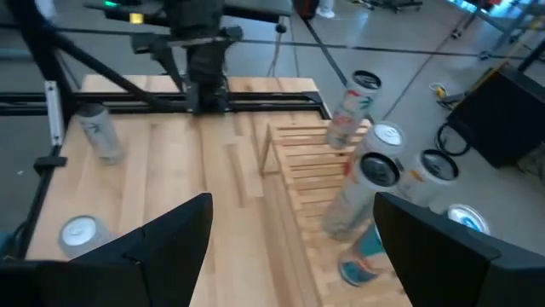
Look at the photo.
[request] The distance from the gripper fingertips to the red-and-white can at (364, 84) is what?
[reply] about 42.2 centimeters
